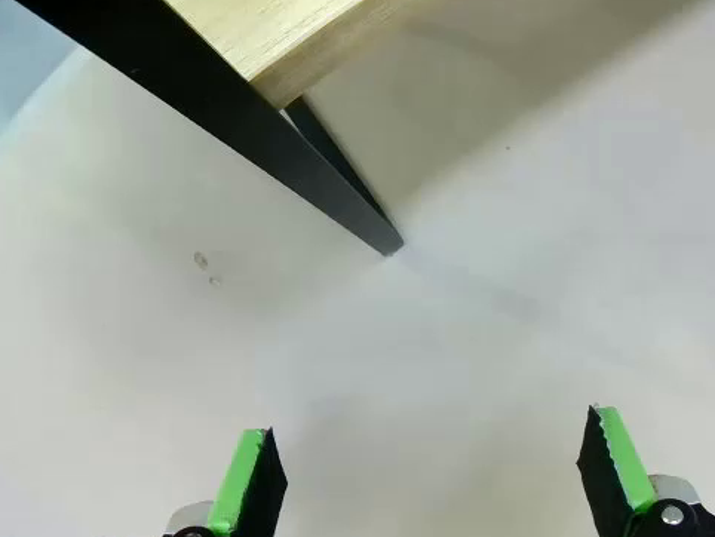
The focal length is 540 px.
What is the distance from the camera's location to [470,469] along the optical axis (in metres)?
0.22

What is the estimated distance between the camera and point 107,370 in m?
0.27

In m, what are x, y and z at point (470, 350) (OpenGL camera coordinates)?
(0.050, -0.036, -0.231)

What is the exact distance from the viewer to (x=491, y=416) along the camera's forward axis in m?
0.23

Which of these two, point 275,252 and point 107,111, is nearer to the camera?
point 275,252

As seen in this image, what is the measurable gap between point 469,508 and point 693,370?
0.394 ft

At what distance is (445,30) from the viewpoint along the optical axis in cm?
25.1

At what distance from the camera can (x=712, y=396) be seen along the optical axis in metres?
0.20

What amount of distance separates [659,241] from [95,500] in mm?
327

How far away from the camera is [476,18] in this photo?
24.9 centimetres

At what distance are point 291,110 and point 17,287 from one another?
20.5cm

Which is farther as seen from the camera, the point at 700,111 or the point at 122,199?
the point at 122,199

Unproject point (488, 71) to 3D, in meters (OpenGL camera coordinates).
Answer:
(0.063, 0.096, -0.244)

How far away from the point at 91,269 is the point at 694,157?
322 mm

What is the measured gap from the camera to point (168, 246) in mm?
270

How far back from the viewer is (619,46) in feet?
0.76

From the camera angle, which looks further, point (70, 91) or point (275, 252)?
point (70, 91)

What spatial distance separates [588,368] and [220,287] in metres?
0.18

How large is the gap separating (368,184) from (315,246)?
3.8 cm

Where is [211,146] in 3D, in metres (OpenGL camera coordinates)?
(-0.077, 0.065, -0.272)

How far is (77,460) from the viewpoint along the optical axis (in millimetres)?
271
